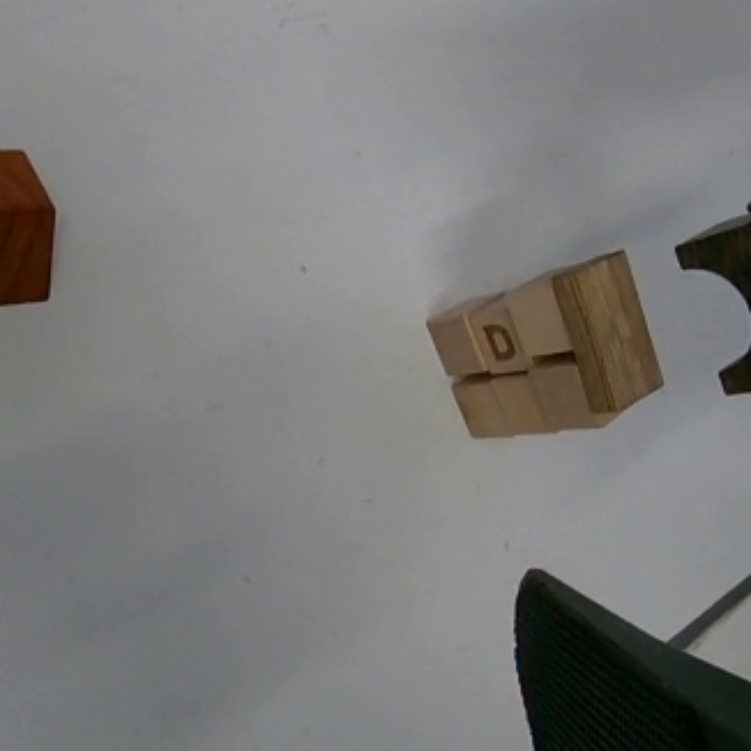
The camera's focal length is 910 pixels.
- Is the mid-brown block @ x=8, y=217 located on the left relative to the gripper in this image? Format: JSON
- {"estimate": true}
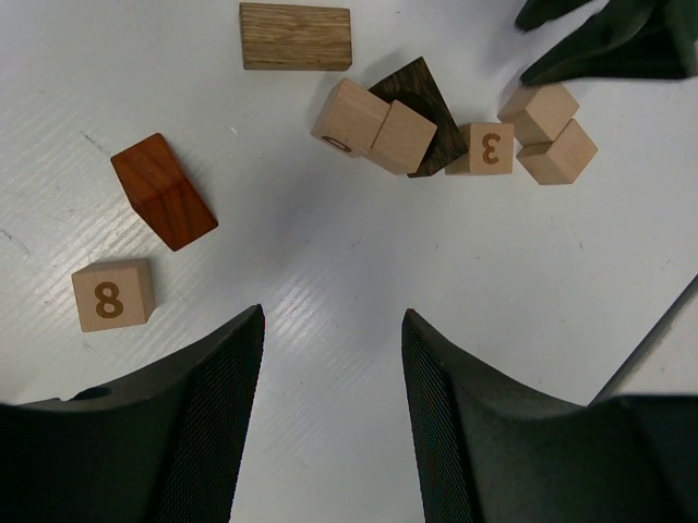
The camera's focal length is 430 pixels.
- Is the pale block @ x=558, y=162 located on the left relative to the gripper in this image? Format: JSON
- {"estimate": false}
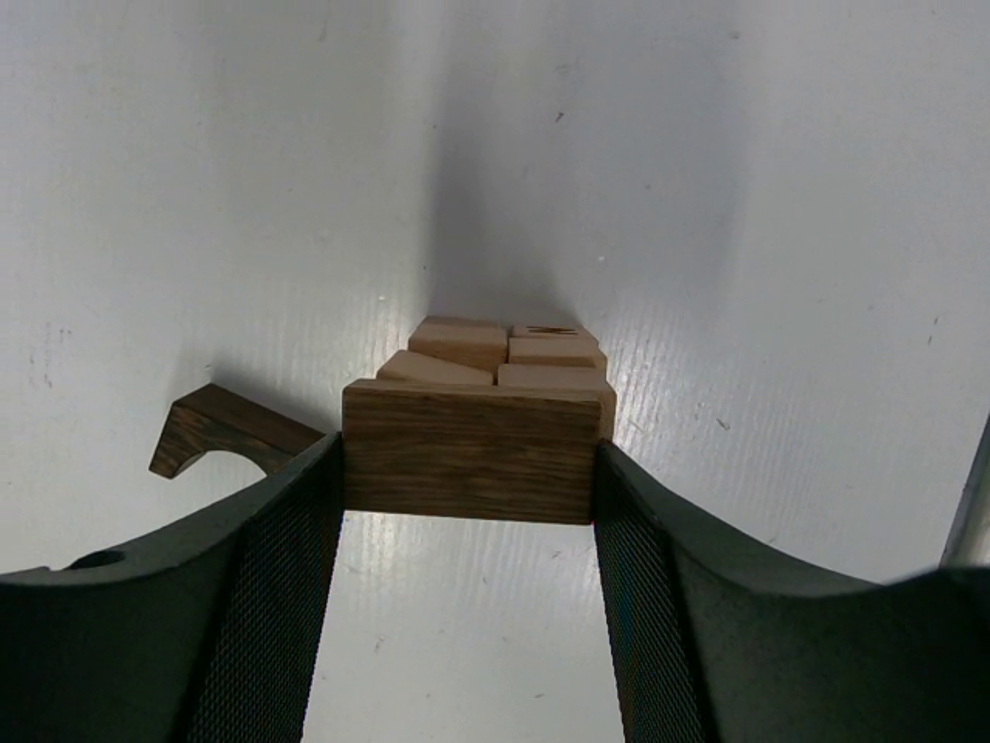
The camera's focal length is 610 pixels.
- Is the brown block @ x=407, y=367 located on the left relative to the gripper in this image? Format: JSON
- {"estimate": true}
